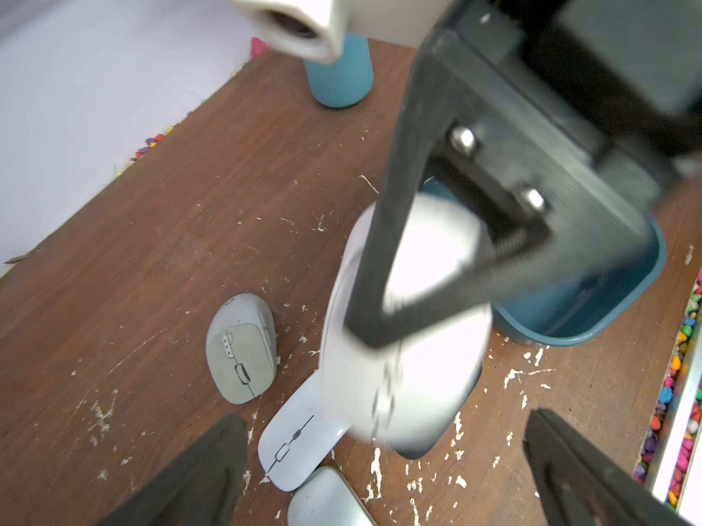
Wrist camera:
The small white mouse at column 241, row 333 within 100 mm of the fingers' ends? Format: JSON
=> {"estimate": false}
